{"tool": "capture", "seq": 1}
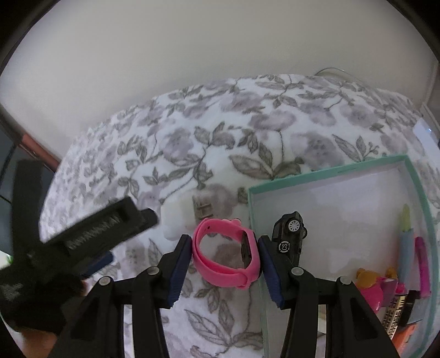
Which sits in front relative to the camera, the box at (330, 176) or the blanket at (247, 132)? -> The box
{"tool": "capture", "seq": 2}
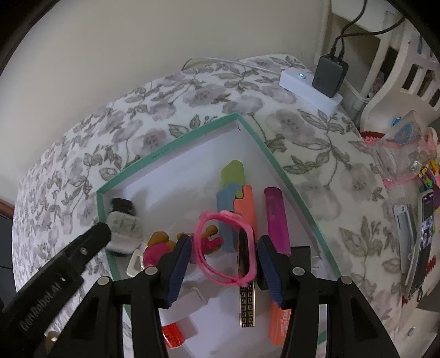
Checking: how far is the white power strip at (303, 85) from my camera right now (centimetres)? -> 22.2 cm
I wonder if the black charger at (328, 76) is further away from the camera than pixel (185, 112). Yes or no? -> No
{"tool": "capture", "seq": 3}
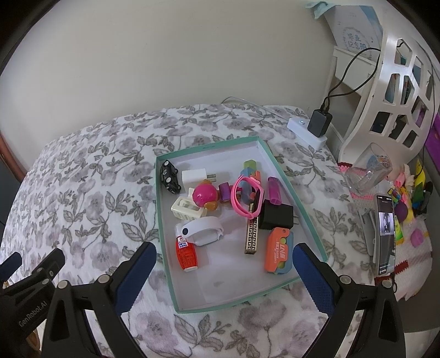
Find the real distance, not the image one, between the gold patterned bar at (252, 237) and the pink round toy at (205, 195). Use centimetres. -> 9.2 cm
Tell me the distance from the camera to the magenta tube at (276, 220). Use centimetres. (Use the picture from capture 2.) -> 15.5 cm
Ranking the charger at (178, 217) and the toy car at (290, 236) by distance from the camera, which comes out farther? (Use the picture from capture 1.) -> The charger
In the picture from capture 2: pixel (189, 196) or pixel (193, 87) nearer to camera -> Pixel (189, 196)
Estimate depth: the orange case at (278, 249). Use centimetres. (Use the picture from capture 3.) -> 22.7 cm
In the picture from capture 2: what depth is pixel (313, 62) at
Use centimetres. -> 33.0 cm
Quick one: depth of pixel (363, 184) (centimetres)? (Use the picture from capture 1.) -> 15.1 cm
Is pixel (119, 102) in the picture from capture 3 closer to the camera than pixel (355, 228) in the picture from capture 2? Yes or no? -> No
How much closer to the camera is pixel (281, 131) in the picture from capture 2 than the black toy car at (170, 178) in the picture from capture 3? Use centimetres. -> 6.6 cm
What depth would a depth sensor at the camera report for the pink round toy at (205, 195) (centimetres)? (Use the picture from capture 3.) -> 24.9 cm
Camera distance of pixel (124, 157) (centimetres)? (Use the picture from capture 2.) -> 24.6 cm
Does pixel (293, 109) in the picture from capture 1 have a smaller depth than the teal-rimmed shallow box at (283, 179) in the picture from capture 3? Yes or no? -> Yes
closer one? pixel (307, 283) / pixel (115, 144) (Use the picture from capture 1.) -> Pixel (307, 283)
